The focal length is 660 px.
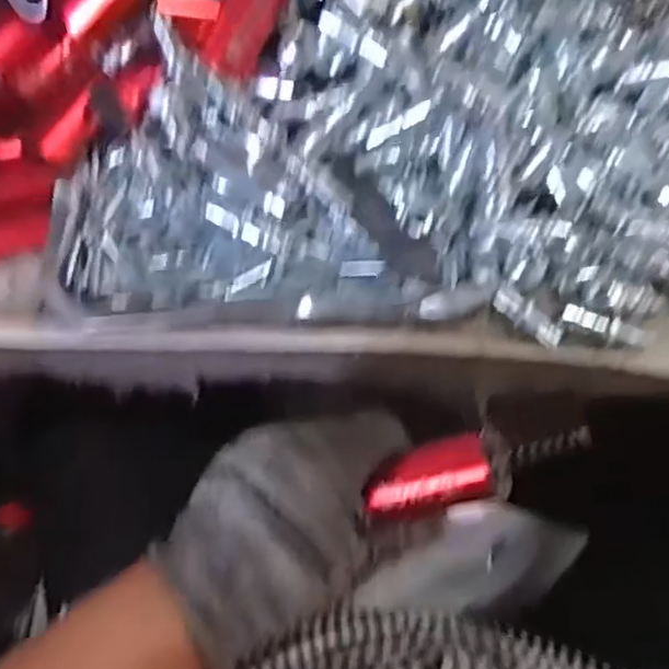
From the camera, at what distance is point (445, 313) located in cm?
36.9

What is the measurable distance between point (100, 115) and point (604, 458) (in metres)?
0.463

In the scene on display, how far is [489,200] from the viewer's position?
0.357 metres

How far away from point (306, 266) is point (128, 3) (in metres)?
0.178

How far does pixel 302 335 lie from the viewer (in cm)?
38.5

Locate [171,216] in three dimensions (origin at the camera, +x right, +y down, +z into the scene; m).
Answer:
(-0.097, -0.071, 0.398)

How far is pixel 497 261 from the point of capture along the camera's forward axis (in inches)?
14.23

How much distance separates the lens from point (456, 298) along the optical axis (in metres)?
0.366

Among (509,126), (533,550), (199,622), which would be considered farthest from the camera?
(533,550)

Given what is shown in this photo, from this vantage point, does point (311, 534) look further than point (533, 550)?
No

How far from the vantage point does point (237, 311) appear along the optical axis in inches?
15.25

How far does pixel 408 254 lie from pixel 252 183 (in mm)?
100

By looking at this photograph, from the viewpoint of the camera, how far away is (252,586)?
0.900 ft

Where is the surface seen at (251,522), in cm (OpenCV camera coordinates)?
(-3.3, 7.6, 27.8)

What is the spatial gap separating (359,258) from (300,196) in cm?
5.0

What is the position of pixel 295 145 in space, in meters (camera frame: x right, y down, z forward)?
(-0.022, -0.110, 0.379)

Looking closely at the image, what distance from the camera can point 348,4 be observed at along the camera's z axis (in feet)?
1.157

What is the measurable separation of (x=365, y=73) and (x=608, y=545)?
421 mm

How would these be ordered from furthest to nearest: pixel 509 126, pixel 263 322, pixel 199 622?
pixel 263 322, pixel 509 126, pixel 199 622

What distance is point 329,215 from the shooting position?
391 mm

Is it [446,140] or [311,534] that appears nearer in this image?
[311,534]

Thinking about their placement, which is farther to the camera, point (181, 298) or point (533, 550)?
point (533, 550)

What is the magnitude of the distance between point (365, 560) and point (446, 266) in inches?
6.66
